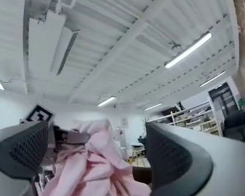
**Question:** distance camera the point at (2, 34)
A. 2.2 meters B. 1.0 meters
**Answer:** B

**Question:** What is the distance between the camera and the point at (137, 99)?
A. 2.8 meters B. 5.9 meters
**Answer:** B

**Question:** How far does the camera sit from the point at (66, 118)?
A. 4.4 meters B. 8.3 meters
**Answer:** A

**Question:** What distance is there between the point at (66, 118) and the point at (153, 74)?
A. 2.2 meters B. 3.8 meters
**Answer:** B

